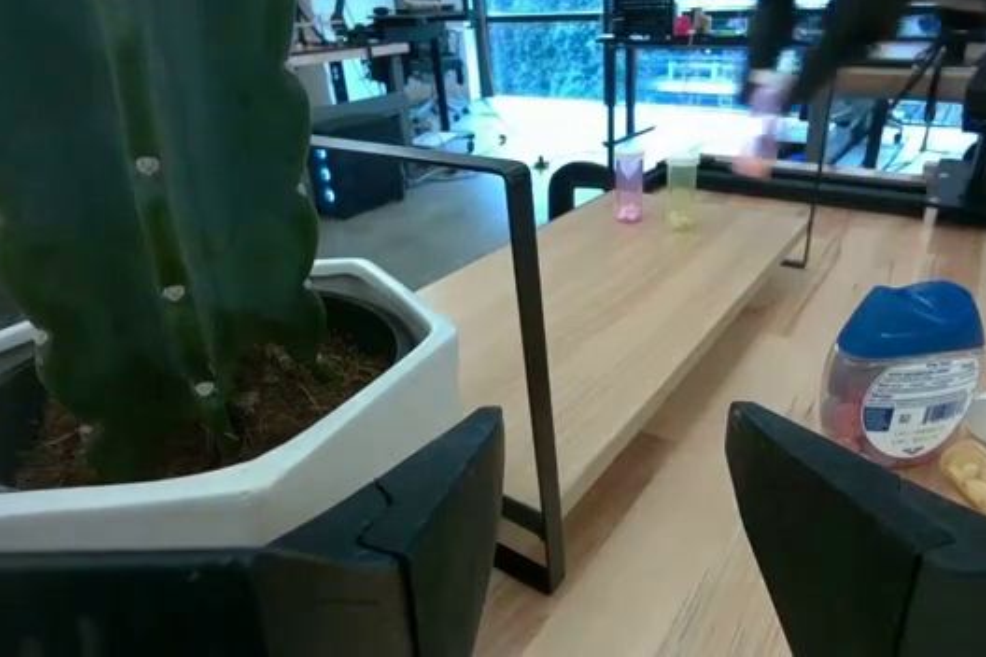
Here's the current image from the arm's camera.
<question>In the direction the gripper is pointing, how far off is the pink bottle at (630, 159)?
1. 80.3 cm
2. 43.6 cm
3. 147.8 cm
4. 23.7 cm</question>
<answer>2</answer>
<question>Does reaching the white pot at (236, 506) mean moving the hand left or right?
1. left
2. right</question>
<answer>1</answer>
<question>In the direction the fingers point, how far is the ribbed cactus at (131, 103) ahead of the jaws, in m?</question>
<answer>0.021 m</answer>
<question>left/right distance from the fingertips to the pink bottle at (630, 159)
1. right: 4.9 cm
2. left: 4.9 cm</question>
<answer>1</answer>
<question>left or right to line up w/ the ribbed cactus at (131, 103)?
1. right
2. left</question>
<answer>2</answer>
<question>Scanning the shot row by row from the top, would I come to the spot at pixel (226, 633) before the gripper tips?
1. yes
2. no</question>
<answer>2</answer>
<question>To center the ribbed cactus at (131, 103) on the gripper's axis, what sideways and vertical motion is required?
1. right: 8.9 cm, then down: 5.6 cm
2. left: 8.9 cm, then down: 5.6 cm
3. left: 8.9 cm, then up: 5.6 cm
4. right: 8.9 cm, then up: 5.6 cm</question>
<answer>3</answer>
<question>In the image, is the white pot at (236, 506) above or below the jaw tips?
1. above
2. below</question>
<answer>2</answer>
